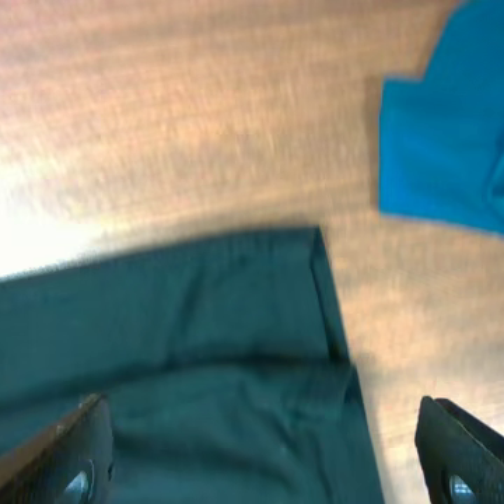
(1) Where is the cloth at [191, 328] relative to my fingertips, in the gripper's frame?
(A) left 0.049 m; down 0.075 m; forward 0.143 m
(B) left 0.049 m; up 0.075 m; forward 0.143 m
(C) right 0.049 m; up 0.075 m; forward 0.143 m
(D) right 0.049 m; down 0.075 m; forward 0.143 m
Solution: (A)
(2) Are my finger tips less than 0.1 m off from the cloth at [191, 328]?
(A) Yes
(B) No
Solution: (B)
